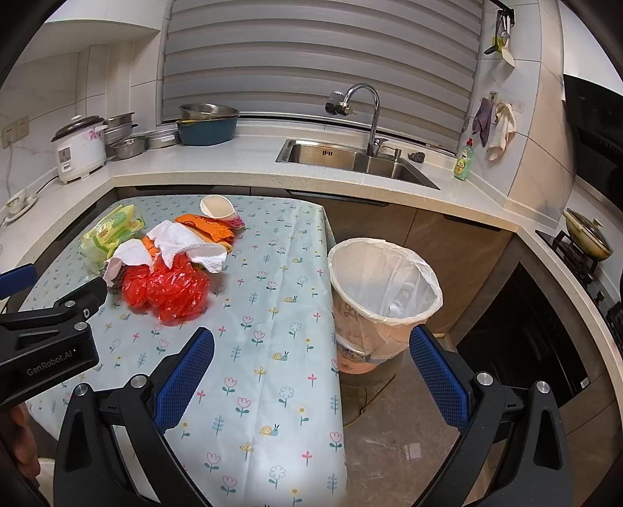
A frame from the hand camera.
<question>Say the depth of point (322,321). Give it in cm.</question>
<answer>Point (322,321) lies at roughly 33.9 centimetres from the camera.</answer>
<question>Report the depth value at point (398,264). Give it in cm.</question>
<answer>The range from the camera to point (398,264) is 56.9 centimetres.</answer>
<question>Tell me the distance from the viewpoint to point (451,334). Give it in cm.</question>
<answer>Measured from the camera, point (451,334) is 113.3 centimetres away.</answer>
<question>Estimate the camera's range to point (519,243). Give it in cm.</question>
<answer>From the lens, point (519,243) is about 70.8 centimetres away.</answer>
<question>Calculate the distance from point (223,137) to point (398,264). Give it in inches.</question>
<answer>The distance from point (223,137) to point (398,264) is 33.4 inches.</answer>
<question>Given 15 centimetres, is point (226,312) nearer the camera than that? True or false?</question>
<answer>false</answer>
